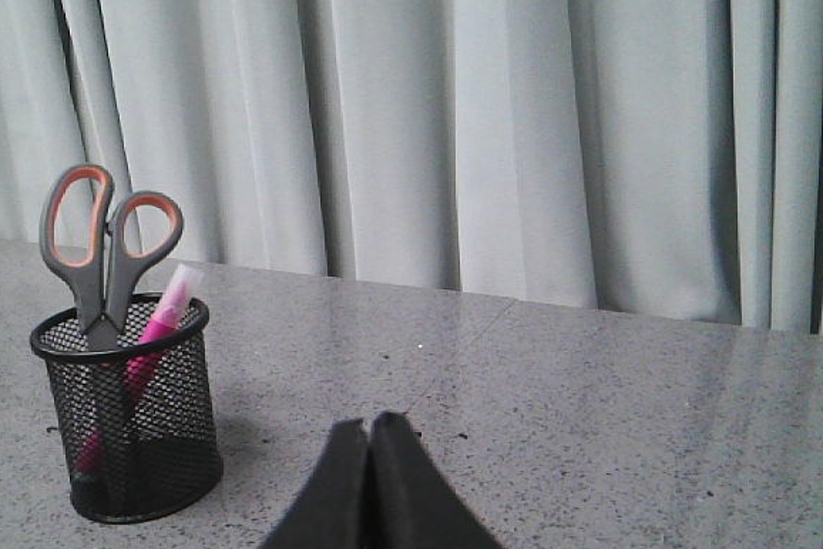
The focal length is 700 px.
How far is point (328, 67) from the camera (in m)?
0.71
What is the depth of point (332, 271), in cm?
78.4
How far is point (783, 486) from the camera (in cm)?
36.1
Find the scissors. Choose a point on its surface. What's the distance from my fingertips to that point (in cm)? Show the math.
Where the fingertips would meet: pixel (376, 469), depth: about 11.7 cm
Scissors: pixel (103, 305), depth: about 39.4 cm
Ahead = object depth - fingertip depth = 39.4 - 11.7 = 27.7 cm
Right of the fingertips: about -15.2 cm
Down from the fingertips: about -1.7 cm
Distance = sqrt(ahead^2 + right^2 + down^2) = sqrt(27.7^2 + (-15.2)^2 + (-1.7)^2) = 31.6 cm
